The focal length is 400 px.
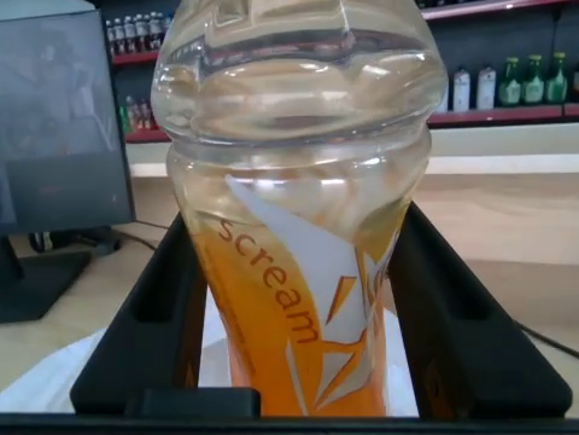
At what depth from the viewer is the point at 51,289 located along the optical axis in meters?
0.559

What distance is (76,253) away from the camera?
653mm

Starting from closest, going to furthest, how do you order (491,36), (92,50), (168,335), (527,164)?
(168,335)
(527,164)
(92,50)
(491,36)

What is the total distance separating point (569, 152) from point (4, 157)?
0.655 metres

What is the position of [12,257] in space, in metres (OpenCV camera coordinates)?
(-0.419, 0.061, 0.577)

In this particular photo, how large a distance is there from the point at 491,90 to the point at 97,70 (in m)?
1.218

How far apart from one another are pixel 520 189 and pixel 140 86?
6.701ft

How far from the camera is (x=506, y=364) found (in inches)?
2.78

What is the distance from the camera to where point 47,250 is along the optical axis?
684 millimetres

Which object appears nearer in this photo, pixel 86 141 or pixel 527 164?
pixel 527 164

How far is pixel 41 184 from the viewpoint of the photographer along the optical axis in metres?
0.513

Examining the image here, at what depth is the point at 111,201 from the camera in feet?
1.704

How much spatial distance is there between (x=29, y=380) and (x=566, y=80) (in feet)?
5.100

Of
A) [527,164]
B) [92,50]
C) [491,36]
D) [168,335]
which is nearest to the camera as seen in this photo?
[168,335]

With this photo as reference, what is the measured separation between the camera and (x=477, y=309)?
83 millimetres

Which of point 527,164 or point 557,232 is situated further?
point 557,232

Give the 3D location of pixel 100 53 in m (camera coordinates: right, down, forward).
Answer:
(-0.239, -0.207, 0.489)

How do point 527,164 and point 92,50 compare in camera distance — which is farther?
point 92,50

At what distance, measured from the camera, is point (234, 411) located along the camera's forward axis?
6.0 cm

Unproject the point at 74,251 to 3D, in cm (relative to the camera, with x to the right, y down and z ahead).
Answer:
(-36.6, 5.9, 65.5)

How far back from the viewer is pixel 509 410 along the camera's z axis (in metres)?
0.065

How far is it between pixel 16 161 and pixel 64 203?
0.083 metres

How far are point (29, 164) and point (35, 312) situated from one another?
197 millimetres
